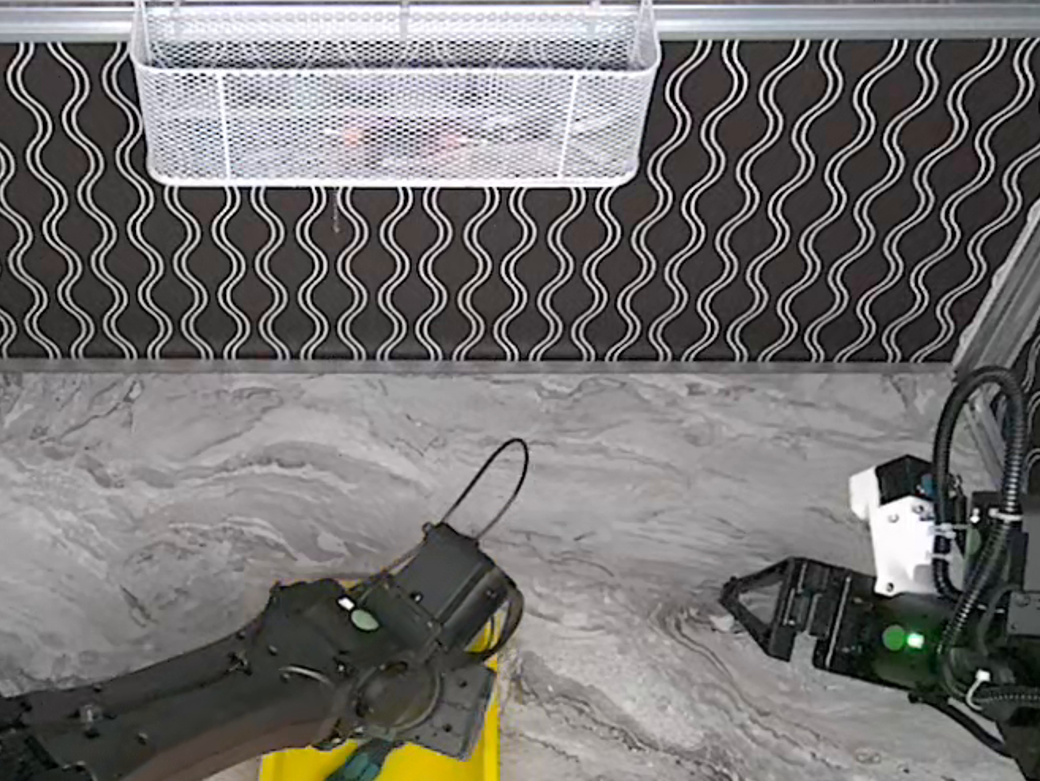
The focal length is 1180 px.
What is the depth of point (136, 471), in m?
1.145
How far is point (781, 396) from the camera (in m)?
1.207
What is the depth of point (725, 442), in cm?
117.0
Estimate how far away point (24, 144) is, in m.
1.081
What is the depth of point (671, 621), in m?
1.042
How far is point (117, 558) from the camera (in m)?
1.083
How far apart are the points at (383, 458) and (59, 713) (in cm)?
68.0
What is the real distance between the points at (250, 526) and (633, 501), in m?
0.364
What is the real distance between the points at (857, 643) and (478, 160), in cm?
45.2
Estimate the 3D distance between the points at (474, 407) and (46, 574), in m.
0.450
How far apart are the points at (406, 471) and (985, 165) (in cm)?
60.1
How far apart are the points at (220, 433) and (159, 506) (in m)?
0.106
